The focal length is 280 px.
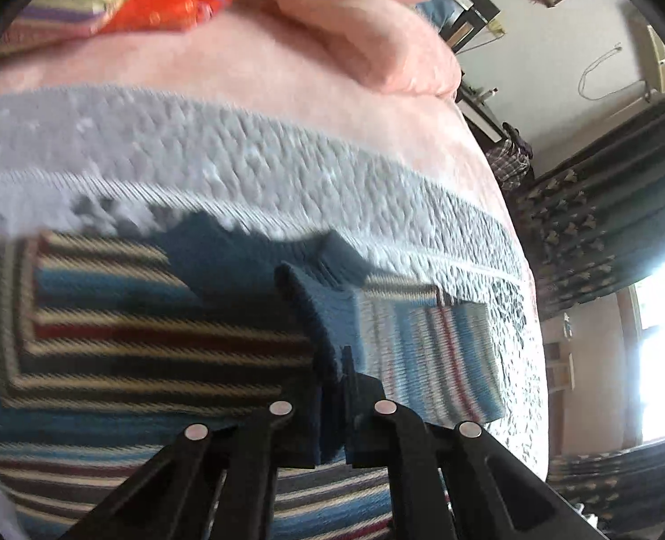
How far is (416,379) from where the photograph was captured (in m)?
0.249

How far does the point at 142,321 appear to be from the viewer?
0.475 ft

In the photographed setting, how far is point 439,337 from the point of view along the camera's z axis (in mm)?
287

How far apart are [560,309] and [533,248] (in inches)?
21.72

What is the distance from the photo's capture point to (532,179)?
1813 millimetres

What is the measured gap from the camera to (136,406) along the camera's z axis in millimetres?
124

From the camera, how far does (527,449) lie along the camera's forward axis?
1.197ft

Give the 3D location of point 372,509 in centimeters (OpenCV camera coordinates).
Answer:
(3.7, 21.9, 17.8)

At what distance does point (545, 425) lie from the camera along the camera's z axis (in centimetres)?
44.6

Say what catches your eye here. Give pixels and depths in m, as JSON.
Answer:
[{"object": "grey quilted bedspread", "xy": [287, 168], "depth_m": 0.275}]

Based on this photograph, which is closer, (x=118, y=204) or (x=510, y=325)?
(x=118, y=204)

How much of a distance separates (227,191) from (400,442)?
0.234 metres

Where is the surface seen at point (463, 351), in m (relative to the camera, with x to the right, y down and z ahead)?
(0.160, 0.097, 0.297)

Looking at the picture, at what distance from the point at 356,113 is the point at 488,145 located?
1.456 meters

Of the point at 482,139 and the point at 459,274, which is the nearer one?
the point at 459,274

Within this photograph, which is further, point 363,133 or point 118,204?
point 363,133

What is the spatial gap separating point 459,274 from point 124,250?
39.8 cm

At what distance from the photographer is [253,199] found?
0.240 metres
